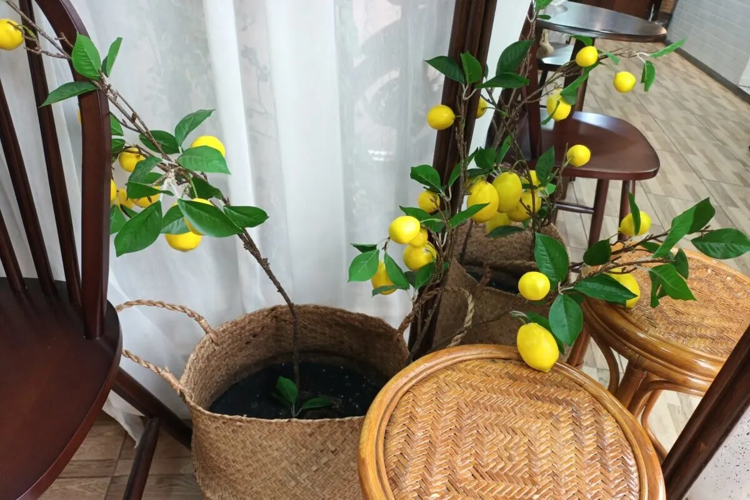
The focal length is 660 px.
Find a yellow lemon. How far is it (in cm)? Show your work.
Pixel: (537, 347)
Edge pixels: (524, 325), (550, 369)
Span in pixels = √((550 − 524)² + (369 − 325)²) = 51 px
Physical span ≈ 6.6 cm
Distance = focal length × physical span ÷ span in pixels = 660 × 6.6 ÷ 51 = 85.4 cm
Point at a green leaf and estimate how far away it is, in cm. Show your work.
Pixel: (207, 219)
Edge pixels: (177, 203), (237, 234)
Span in pixels = √((237 − 177)² + (234 − 203)²) = 68 px
Physical span ≈ 7.4 cm
Distance = focal length × physical span ÷ span in pixels = 660 × 7.4 ÷ 68 = 71.8 cm
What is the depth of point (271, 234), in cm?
121.9
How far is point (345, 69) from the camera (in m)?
1.08
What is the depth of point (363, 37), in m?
1.05
